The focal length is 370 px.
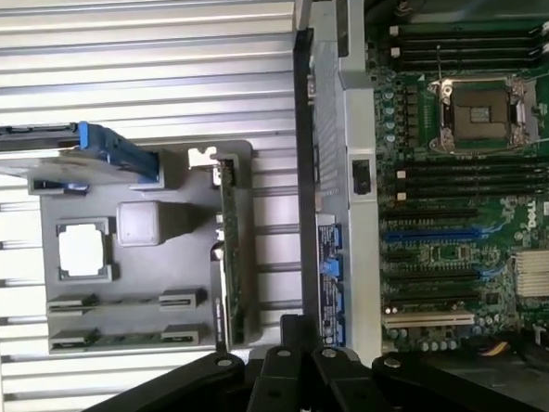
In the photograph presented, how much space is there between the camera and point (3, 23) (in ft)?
1.244

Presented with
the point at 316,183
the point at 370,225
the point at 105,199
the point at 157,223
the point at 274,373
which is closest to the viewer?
the point at 274,373

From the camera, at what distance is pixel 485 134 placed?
1.177 feet

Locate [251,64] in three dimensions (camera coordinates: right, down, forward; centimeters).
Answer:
(-2.4, -14.7, 38.1)

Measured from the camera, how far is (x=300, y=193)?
0.364 meters

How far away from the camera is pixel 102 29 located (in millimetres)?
381

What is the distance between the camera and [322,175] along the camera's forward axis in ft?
1.017

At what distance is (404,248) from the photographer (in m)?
0.360

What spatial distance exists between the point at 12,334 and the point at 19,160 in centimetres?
24.3

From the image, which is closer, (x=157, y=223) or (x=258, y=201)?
(x=157, y=223)

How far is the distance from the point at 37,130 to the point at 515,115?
1.328 ft

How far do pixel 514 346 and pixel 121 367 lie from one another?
0.378 meters

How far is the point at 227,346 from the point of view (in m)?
0.299

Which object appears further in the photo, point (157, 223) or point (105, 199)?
point (105, 199)

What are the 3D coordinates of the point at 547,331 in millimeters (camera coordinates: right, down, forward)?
(268, 123, 354)

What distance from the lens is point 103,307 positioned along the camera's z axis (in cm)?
36.2

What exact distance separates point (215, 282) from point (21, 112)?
282mm

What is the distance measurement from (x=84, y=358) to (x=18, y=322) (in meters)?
0.081

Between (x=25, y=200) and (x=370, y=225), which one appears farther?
(x=25, y=200)

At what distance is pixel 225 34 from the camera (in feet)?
1.251

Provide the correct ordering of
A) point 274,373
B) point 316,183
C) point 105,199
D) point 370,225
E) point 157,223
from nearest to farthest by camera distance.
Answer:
point 274,373 → point 370,225 → point 157,223 → point 316,183 → point 105,199

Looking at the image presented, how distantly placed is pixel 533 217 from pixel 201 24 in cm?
38.9

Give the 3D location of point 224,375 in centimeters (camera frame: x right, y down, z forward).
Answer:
(-1.3, 4.4, 9.4)
